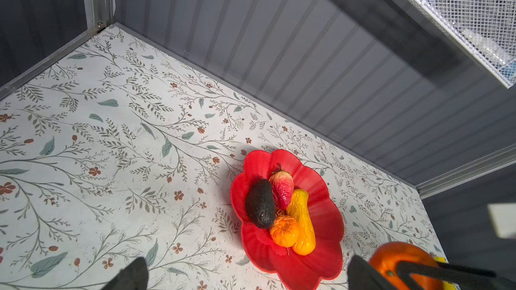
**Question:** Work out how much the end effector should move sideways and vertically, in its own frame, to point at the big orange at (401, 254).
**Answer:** 189 mm to the right / 126 mm down

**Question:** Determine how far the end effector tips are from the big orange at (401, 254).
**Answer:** 250 mm

